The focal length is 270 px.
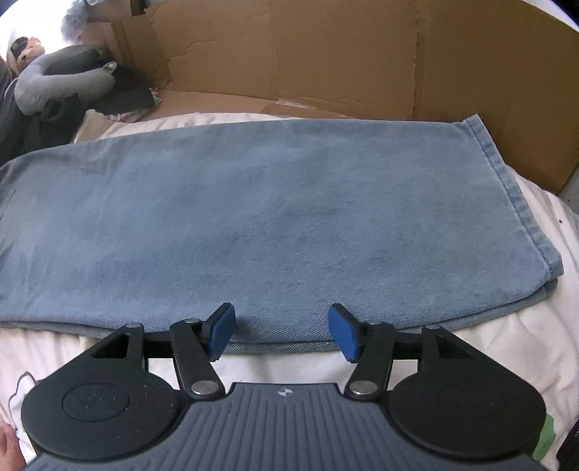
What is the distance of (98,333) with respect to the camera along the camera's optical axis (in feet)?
0.530

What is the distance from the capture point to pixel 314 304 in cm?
17.1

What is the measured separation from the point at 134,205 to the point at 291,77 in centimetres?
28.7

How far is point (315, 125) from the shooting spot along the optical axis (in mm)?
279

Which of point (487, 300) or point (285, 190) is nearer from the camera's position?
point (487, 300)

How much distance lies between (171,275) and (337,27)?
32.9 cm

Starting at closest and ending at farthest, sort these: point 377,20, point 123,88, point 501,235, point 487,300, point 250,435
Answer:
point 250,435 → point 487,300 → point 501,235 → point 377,20 → point 123,88

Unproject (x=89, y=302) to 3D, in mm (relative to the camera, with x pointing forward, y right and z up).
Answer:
(181, -170, -52)

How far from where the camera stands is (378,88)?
0.937 ft

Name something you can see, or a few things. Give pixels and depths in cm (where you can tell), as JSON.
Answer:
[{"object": "neck pillow", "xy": [61, 83]}, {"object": "flattened cardboard box", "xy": [325, 54], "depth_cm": 28.7}]

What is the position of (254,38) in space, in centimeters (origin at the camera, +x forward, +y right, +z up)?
(32.3, -5.0, 31.3)

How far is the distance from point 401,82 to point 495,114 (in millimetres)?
119

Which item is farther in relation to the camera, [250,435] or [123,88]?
[123,88]

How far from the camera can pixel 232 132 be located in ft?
0.944

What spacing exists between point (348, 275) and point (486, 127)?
0.817ft

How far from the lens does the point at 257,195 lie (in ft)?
0.769

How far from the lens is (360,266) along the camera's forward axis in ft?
0.606

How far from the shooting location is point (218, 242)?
0.687 ft
